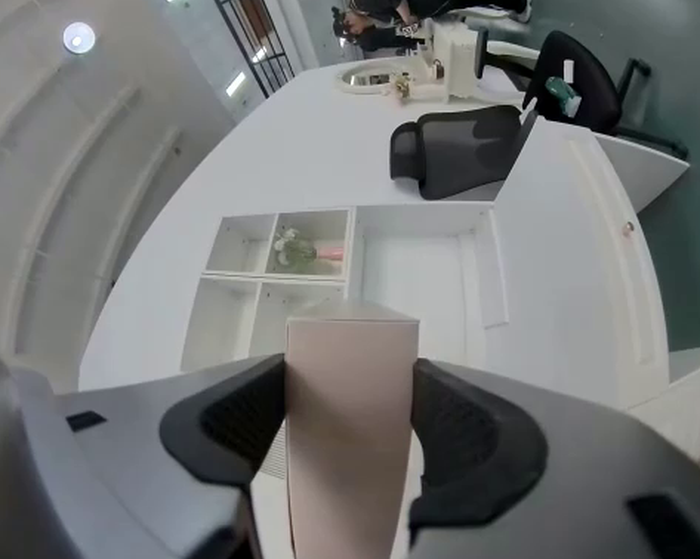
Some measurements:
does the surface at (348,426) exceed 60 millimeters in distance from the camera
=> Yes.
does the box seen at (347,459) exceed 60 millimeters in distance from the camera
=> Yes.
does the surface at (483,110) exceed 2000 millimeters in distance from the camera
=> No.
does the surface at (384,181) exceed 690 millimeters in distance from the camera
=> Yes.
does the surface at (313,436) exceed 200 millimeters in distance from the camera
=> No.
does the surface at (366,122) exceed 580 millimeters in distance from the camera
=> Yes.
